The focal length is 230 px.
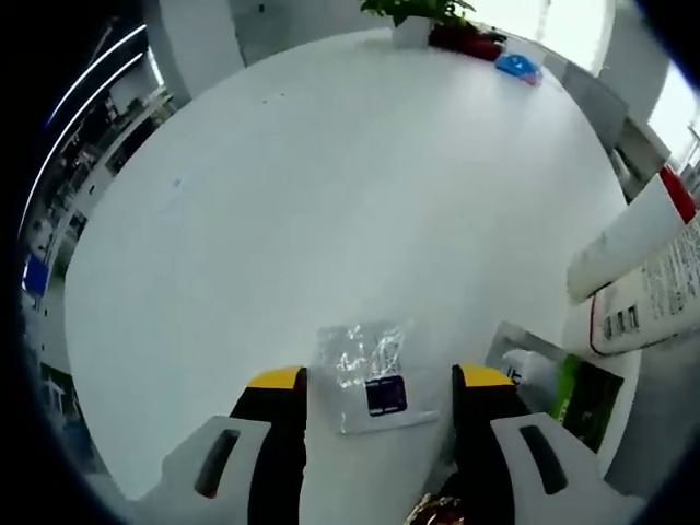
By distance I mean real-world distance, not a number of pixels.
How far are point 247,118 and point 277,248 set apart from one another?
274 mm

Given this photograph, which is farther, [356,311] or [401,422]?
[356,311]

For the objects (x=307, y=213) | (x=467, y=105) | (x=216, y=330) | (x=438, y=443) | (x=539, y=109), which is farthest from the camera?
(x=539, y=109)

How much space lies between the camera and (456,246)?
0.155 metres

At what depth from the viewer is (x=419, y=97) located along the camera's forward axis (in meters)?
0.261

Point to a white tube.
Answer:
[656, 295]

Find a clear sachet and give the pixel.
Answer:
[364,375]

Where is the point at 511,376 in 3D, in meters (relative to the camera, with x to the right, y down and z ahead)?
(0.086, 0.066, 0.114)

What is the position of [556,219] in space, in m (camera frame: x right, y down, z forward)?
(0.174, -0.048, 0.165)

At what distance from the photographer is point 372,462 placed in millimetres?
100

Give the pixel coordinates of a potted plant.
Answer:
(416, 13)

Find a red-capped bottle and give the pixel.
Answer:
(640,224)

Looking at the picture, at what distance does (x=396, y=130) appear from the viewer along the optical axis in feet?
0.718

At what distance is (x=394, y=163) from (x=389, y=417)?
19.7 cm

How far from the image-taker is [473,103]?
0.856 feet

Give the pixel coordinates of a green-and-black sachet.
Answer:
(574, 394)

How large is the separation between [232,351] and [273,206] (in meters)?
0.120

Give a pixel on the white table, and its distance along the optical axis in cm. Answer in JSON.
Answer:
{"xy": [328, 175], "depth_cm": 19.0}

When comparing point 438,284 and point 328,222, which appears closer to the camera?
point 438,284

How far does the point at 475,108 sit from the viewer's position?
25.2 centimetres

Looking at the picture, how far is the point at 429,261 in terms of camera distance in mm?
151

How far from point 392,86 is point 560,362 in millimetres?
405

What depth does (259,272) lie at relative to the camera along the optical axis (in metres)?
0.152
